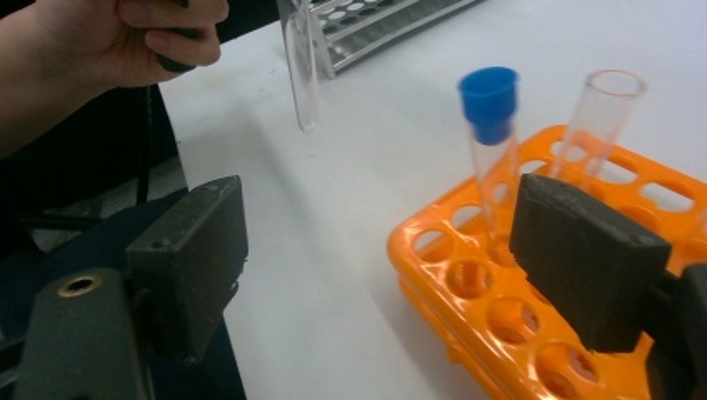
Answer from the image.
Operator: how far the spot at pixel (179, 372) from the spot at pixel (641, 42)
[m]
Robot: 0.426 meters
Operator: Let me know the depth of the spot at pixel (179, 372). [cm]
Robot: 20.3 centimeters, roughly.
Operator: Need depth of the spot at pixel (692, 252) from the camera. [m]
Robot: The camera is 0.134 meters from the spot at pixel (692, 252).
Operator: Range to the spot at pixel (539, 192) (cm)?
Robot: 8.7 centimeters.
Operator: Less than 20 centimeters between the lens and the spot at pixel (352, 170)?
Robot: No.
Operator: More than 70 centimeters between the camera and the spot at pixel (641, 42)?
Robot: No.
